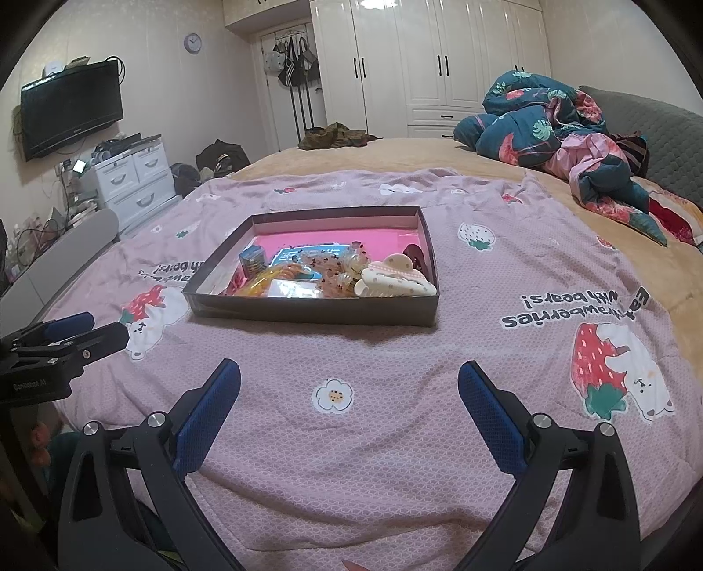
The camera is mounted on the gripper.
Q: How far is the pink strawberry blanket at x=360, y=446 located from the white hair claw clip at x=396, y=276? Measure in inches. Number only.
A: 6.1
